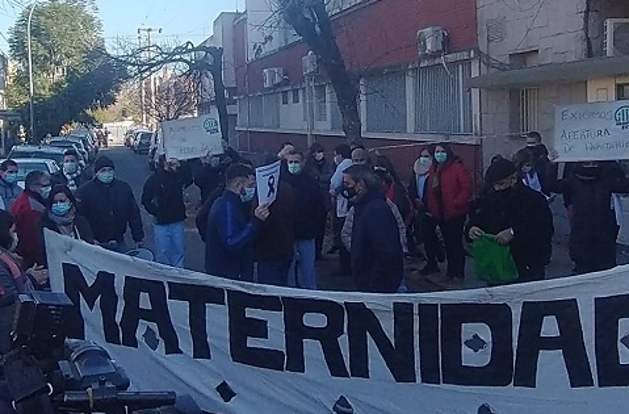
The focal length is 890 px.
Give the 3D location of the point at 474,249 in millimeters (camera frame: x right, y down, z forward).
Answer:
(1312, 342, 7292)

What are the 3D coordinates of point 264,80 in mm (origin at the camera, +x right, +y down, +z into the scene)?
(-1928, -4878, 34200)

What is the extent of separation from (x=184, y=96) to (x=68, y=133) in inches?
526

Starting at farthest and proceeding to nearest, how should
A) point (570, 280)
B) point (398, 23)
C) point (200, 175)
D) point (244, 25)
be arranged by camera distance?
point (244, 25)
point (398, 23)
point (200, 175)
point (570, 280)

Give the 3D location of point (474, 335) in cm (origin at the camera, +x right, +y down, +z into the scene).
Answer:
(80, 64, 447)

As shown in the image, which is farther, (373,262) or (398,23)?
(398,23)

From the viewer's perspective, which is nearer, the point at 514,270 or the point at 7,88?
the point at 514,270

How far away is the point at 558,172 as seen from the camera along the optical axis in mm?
11414

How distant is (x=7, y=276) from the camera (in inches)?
178

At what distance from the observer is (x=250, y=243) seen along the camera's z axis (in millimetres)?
7852

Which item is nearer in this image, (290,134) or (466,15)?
(466,15)

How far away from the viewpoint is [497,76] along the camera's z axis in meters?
13.9

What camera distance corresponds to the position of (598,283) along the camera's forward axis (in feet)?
14.0

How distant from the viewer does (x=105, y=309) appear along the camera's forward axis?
16.6ft

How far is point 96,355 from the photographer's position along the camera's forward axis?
2.30 metres

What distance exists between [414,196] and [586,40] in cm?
329

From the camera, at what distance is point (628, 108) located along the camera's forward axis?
7985 millimetres

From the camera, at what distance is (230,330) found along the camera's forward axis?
4.82 metres

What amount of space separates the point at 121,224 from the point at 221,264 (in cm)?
204

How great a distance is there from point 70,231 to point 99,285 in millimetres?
3062

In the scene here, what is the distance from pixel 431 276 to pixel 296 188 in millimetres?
3191

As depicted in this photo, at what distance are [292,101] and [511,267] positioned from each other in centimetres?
2482

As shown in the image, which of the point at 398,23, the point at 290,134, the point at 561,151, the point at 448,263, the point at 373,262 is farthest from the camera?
the point at 290,134
